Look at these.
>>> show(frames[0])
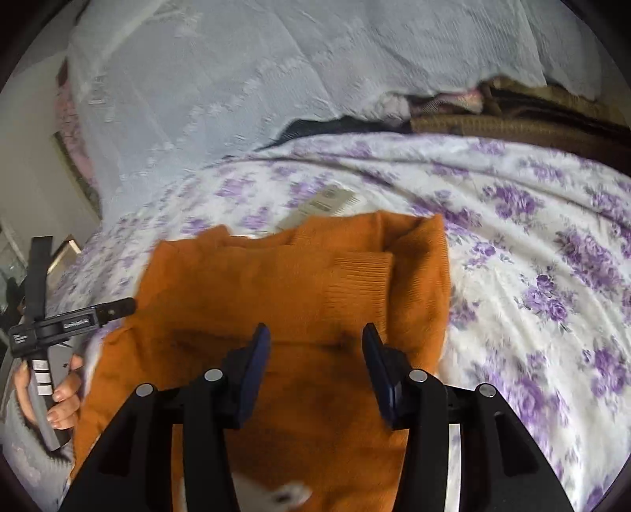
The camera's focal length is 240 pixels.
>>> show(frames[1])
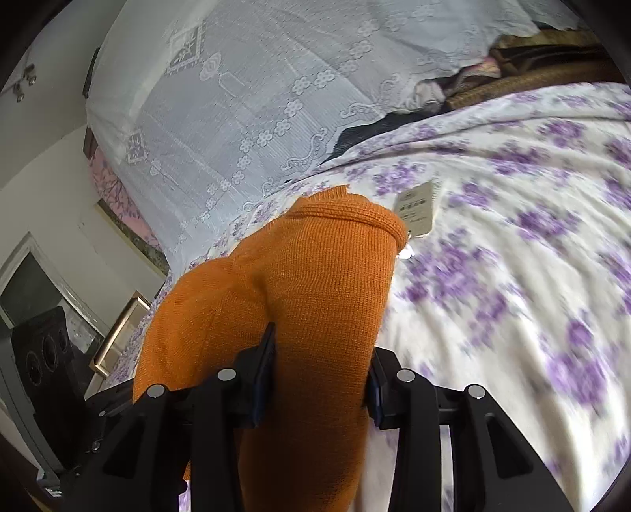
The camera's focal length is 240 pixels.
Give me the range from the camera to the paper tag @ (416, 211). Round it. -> ~22 centimeters
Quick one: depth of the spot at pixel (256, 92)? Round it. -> ~48 centimeters
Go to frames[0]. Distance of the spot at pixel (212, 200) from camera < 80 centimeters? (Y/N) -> Y
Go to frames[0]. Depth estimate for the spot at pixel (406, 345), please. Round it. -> ~12 centimeters
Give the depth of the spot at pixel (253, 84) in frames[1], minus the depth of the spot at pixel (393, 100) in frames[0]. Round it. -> 9 centimeters
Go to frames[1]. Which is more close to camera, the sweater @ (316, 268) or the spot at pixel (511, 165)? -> the sweater @ (316, 268)
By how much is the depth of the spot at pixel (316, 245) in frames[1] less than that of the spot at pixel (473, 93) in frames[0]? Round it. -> 19 centimeters
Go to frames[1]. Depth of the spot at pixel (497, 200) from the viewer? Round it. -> ~16 centimeters
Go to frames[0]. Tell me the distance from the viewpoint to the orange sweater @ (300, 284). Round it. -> ~18 centimeters
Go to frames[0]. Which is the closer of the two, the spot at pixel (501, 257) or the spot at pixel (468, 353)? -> the spot at pixel (468, 353)
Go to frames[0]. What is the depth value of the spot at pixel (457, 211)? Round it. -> ~19 centimeters
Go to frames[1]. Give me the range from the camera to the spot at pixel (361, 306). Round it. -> ~10 centimeters
